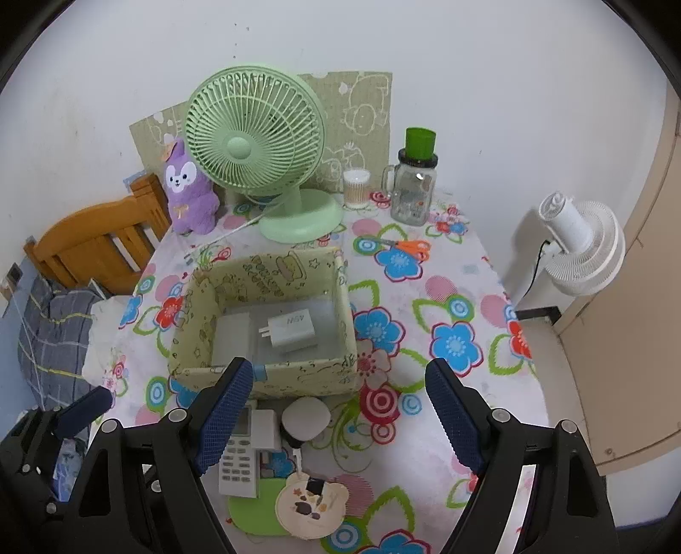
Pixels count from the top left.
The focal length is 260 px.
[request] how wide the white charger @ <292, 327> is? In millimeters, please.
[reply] 58
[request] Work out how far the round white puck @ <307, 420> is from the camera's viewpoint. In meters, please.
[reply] 0.265
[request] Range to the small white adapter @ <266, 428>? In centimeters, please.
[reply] 24.5
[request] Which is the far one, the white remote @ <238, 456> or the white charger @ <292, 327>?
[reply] white charger
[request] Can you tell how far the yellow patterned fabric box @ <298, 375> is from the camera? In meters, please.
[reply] 0.230
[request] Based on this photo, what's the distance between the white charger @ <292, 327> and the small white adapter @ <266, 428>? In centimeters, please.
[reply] 12.8
